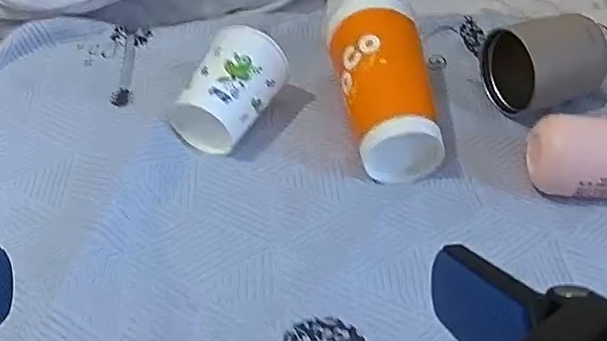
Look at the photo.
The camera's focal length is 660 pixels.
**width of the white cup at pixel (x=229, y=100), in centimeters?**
5.8 centimeters

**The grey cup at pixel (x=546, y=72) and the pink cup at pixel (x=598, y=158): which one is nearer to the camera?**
The pink cup

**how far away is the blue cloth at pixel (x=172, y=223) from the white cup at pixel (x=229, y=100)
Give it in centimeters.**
9.4 centimeters

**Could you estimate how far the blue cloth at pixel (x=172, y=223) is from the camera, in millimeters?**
433 millimeters

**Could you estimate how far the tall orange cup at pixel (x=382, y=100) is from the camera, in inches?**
17.4 inches

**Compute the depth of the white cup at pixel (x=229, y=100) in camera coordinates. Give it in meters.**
0.460 meters

